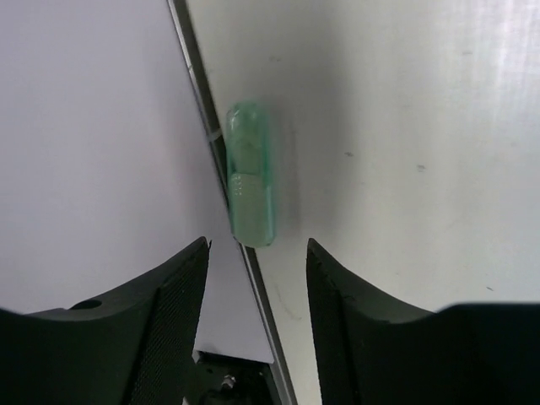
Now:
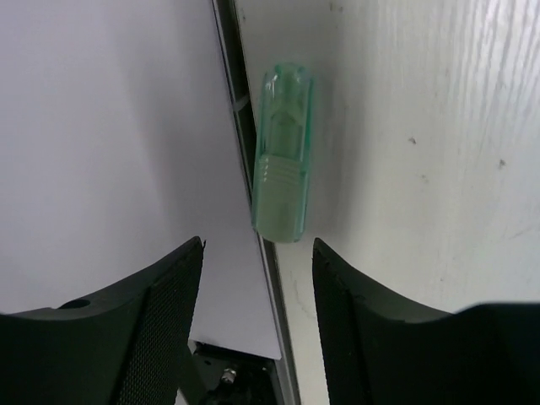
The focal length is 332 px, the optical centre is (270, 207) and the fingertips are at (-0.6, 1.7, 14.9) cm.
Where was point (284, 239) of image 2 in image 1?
[259, 244]
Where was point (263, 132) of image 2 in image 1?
[231, 156]
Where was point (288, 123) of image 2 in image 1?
[249, 147]
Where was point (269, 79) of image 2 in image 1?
[232, 115]
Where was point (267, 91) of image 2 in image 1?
[232, 124]
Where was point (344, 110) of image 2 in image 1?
[292, 133]
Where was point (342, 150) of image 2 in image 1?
[296, 166]
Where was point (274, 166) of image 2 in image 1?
[243, 182]
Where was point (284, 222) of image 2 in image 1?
[257, 229]
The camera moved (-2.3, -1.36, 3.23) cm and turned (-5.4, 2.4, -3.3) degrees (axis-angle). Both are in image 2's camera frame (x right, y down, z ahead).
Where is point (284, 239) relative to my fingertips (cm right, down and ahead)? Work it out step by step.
Match in image 1: (259, 244)
Lens distortion: small
Without the rotation = (259, 244) rotated by (5.4, -2.4, 3.3) degrees = (244, 212)
Parallax in x = 244 - 284 = -40 px
Pixels from centre = 244 - 270 = -26 px
Depth = (focal length * move right - pixels from centre * move ahead) / parallax = (332 * (-2.3) - (-26) * 3.23) / (-40) = (-763.6 - (-83.98)) / (-40) = -679.62 / (-40) = 17.0 cm
Right of the camera = (x - centre x) * depth / focal length = (284 - 270) * 17.0 / 332 = 0.7 cm
Down from the camera = (y - centre y) * depth / focal length = (239 - 207) * 17.0 / 332 = 1.6 cm
Offset = (right, down, depth) - fingertips = (0.7, 1.6, 17.0) - (-0.6, 1.7, 14.9) = (1.3, -0.1, 2.1) cm
Between the fingers? maybe
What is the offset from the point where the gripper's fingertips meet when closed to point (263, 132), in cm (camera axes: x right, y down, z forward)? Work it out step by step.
Match in image 1: (231, 156)
Lens distortion: small
Without the rotation = (231, 156) rotated by (5.4, -2.4, 3.3) degrees = (220, 120)
Parallax in x = 220 - 263 = -43 px
Pixels from centre = 220 - 270 = -50 px
Depth = (focal length * move right - pixels from centre * move ahead) / parallax = (332 * (-2.3) - (-50) * 3.23) / (-43) = (-763.6 - (-161.5)) / (-43) = -602.1 / (-43) = 14.0 cm
Right of the camera = (x - centre x) * depth / focal length = (263 - 270) * 14.0 / 332 = -0.3 cm
Down from the camera = (y - centre y) * depth / focal length = (132 - 207) * 14.0 / 332 = -3.2 cm
Offset = (right, down, depth) - fingertips = (-0.3, -3.2, 14.0) - (-0.6, 1.7, 14.9) = (0.3, -4.9, -0.9) cm
Between the fingers? no
